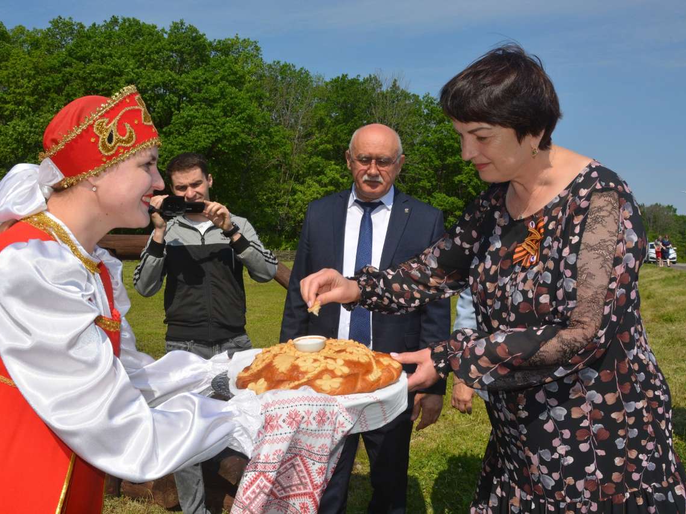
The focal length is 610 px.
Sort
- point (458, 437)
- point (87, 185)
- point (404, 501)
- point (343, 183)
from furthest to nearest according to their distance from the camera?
point (343, 183) → point (458, 437) → point (404, 501) → point (87, 185)

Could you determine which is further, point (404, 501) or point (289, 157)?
point (289, 157)

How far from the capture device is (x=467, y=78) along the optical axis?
98.2 inches

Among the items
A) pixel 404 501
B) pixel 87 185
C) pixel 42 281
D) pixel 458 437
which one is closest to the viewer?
pixel 42 281

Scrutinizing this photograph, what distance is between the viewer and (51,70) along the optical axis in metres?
38.3

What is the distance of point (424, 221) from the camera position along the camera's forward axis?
4.65 metres

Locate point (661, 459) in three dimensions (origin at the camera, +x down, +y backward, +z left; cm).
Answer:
(80, -245, -126)

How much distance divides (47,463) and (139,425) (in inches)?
16.8

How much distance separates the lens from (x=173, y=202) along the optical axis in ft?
16.8

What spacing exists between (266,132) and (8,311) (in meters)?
41.8

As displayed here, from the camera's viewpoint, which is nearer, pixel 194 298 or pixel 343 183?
pixel 194 298

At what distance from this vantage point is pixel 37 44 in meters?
43.4

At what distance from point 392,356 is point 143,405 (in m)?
1.19

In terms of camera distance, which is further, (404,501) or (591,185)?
(404,501)

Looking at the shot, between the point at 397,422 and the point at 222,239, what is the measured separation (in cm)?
220

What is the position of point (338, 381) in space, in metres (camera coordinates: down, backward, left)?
(0.53, -2.60, 0.02)

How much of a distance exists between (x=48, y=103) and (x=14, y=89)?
2.84m

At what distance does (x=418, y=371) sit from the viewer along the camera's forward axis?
264 centimetres

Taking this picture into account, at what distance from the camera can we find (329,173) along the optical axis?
4861 cm

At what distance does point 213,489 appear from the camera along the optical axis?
17.0ft

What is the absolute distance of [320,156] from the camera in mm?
51469

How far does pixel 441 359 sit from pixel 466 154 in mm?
869

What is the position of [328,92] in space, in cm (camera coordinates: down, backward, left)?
(-1475, -5483, 130)
